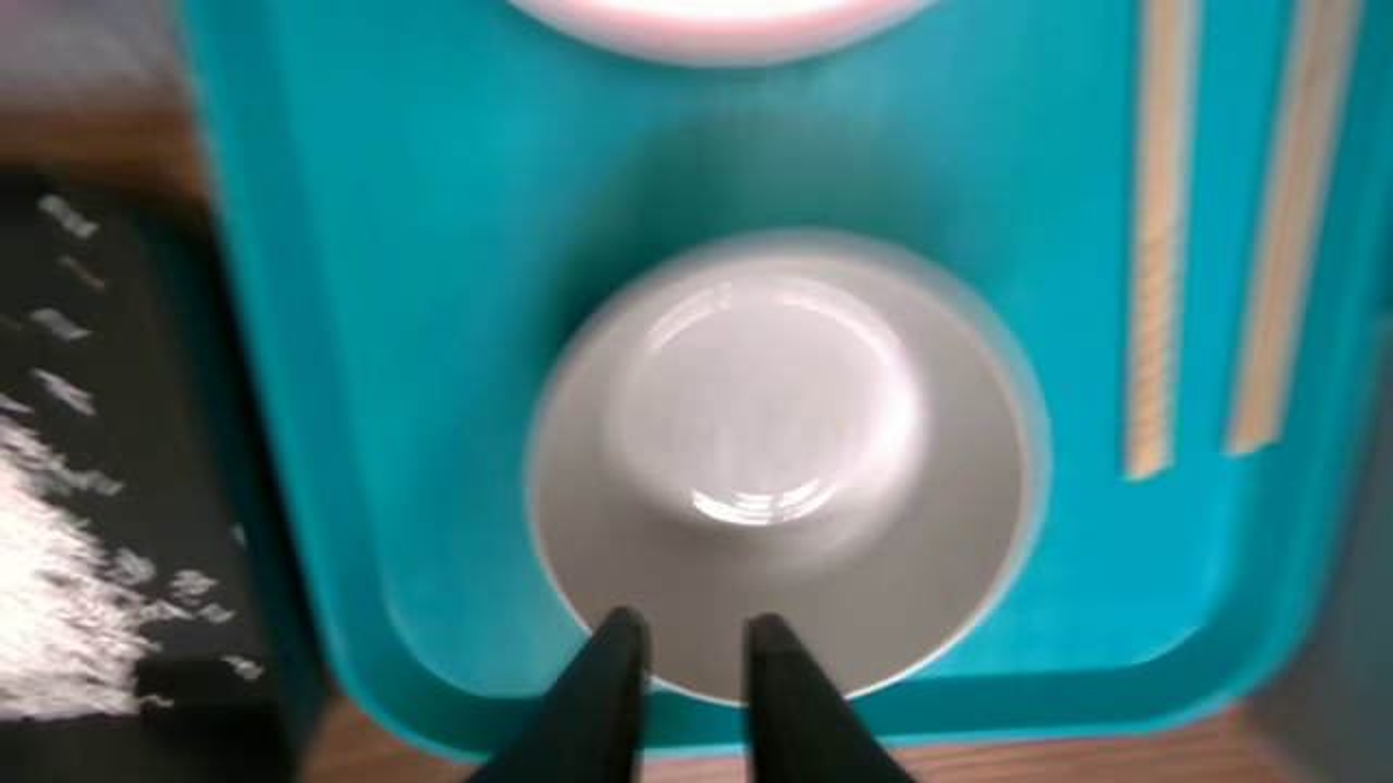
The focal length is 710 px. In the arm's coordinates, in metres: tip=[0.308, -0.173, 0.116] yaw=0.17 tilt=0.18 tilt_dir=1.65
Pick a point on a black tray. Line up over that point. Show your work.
Black tray: at (90, 436)
Where the gripper would land: (690, 402)
Error right in the picture ≈ -0.183 m
Error up in the picture ≈ -0.013 m
Picture right, in the arm's axes = (cos(yaw), sin(yaw)) = (cos(0.17), sin(0.17)) = (0.986, 0.169)
Picture up, in the arm's axes = (-sin(yaw), cos(yaw)) = (-0.169, 0.986)
Move = error right × picture right + error up × picture up = -0.183 × (0.986, 0.169) + (-0.013) × (-0.169, 0.986) = (-0.178, -0.044) m
Goal = tip + move = (0.308, -0.173) + (-0.178, -0.044) = (0.130, -0.217) m
Length of the move = √((-0.178)² + (-0.044)²) = 0.183 m
Lined up before the move (within 0.02 m)? 0.183 ≥ 0.02, so no
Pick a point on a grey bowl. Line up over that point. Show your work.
Grey bowl: at (786, 444)
Where the gripper would land: (690, 402)
Error right in the picture ≈ 0.028 m
Error up in the picture ≈ -0.014 m
Picture right, in the arm's axes = (cos(yaw), sin(yaw)) = (cos(0.17), sin(0.17)) = (0.986, 0.169)
Picture up, in the arm's axes = (-sin(yaw), cos(yaw)) = (-0.169, 0.986)
Move = error right × picture right + error up × picture up = 0.028 × (0.986, 0.169) + (-0.014) × (-0.169, 0.986) = (0.030, -0.009) m
Goal = tip + move = (0.308, -0.173) + (0.030, -0.009) = (0.338, -0.182) m
Length of the move = √(0.030² + (-0.009)²) = 0.031 m
Lined up before the move (within 0.02 m)? 0.031 ≥ 0.02, so no
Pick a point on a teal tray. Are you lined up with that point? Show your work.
Teal tray: at (392, 327)
Where the gripper would land: (690, 402)
Error right in the picture ≈ -0.086 m
Error up in the picture ≈ 0.021 m
Picture right, in the arm's axes = (cos(yaw), sin(yaw)) = (cos(0.17), sin(0.17)) = (0.986, 0.169)
Picture up, in the arm's axes = (-sin(yaw), cos(yaw)) = (-0.169, 0.986)
Move = error right × picture right + error up × picture up = -0.086 × (0.986, 0.169) + 0.021 × (-0.169, 0.986) = (-0.088, 0.006) m
Goal = tip + move = (0.308, -0.173) + (-0.088, 0.006) = (0.220, -0.167) m
Length of the move = √((-0.088)² + 0.006²) = 0.088 m
Lined up (within 0.02 m)? 0.088 ≥ 0.02, so no
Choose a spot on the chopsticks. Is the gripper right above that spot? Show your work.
Chopsticks: at (1152, 240)
Where the gripper would land: (690, 402)
Error right in the picture ≈ 0.129 m
Error up in the picture ≈ 0.047 m
Picture right, in the arm's axes = (cos(yaw), sin(yaw)) = (cos(0.17), sin(0.17)) = (0.986, 0.169)
Picture up, in the arm's axes = (-sin(yaw), cos(yaw)) = (-0.169, 0.986)
Move = error right × picture right + error up × picture up = 0.129 × (0.986, 0.169) + 0.047 × (-0.169, 0.986) = (0.119, 0.068) m
Goal = tip + move = (0.308, -0.173) + (0.119, 0.068) = (0.427, -0.105) m
Length of the move = √(0.119² + 0.068²) = 0.137 m
Lined up (within 0.02 m)? 0.137 ≥ 0.02, so no
